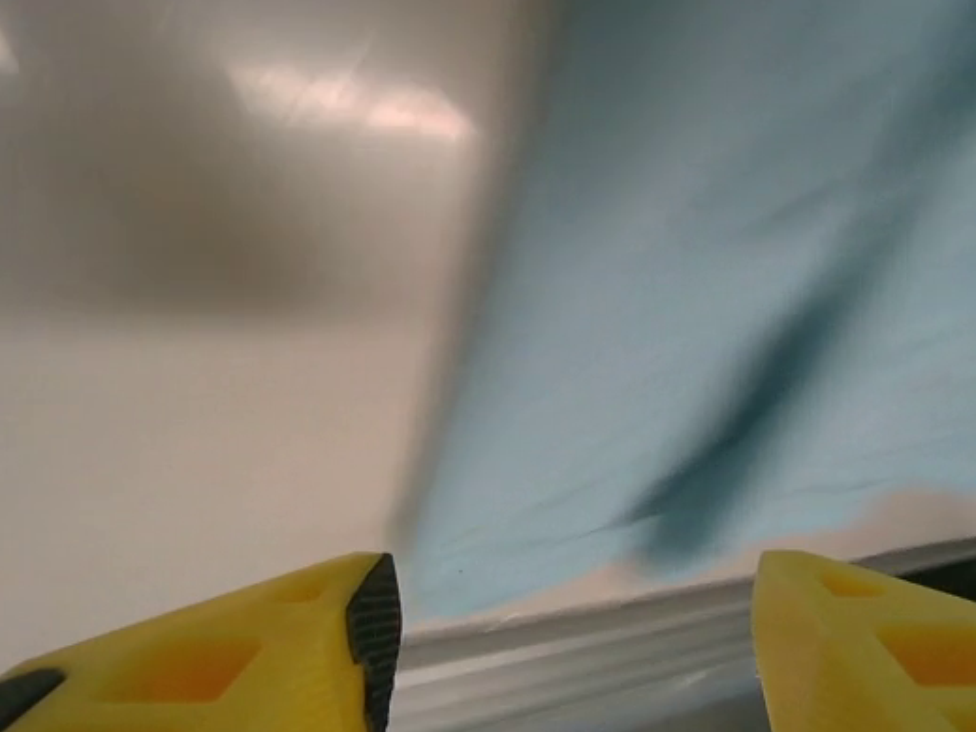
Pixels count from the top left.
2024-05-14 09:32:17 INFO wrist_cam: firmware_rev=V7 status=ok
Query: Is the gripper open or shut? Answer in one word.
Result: Open
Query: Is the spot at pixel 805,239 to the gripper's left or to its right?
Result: Right
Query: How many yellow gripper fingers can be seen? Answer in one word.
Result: Two
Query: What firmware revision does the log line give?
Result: V7
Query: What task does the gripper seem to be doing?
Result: It seems to be moving in to handle a light blue cloth-like sheet.
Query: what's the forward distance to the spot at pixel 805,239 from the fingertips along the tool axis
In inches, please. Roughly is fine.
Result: 2 inches
